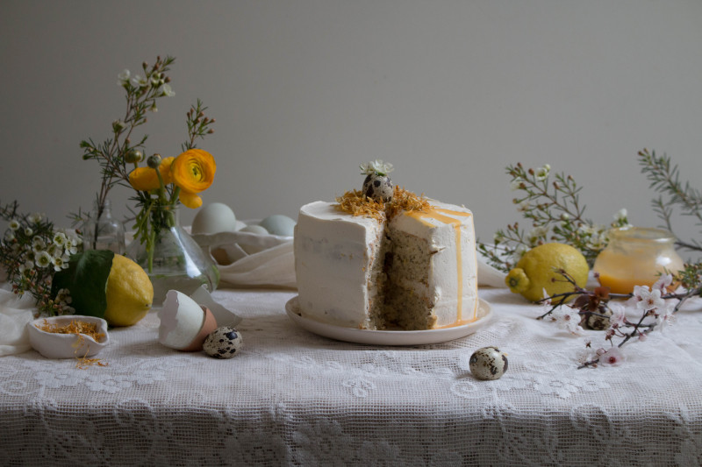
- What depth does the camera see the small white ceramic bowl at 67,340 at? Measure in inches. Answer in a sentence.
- In this image, the depth of the small white ceramic bowl at 67,340 is roughly 31.1 in.
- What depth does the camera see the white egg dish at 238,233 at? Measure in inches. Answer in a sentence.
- In this image, the depth of the white egg dish at 238,233 is roughly 41.6 in.
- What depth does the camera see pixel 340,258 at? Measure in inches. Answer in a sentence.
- In this image, the depth of pixel 340,258 is roughly 32.3 in.
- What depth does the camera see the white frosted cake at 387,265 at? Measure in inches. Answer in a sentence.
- In this image, the depth of the white frosted cake at 387,265 is roughly 34.3 in.
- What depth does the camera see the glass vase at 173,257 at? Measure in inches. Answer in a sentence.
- In this image, the depth of the glass vase at 173,257 is roughly 36.7 in.
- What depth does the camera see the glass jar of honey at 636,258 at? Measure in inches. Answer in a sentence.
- In this image, the depth of the glass jar of honey at 636,258 is roughly 37.6 in.
